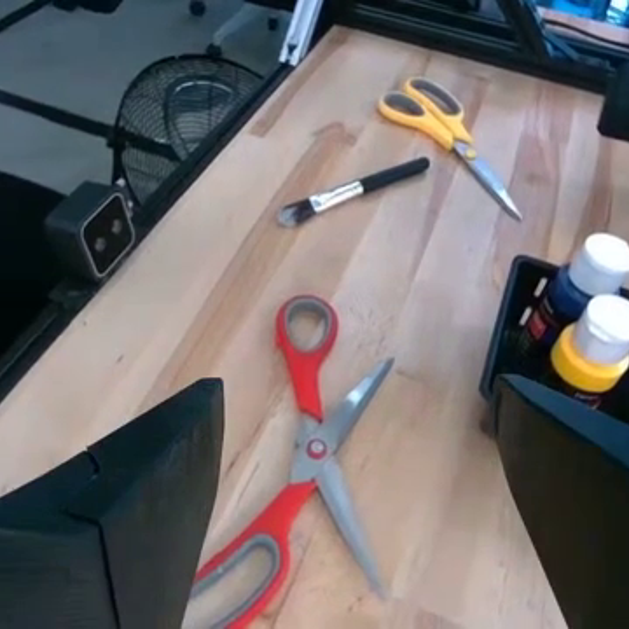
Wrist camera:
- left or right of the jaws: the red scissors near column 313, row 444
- Looks like left.
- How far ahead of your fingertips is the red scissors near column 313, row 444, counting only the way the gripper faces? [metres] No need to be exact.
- 0.17 m along the approach axis.
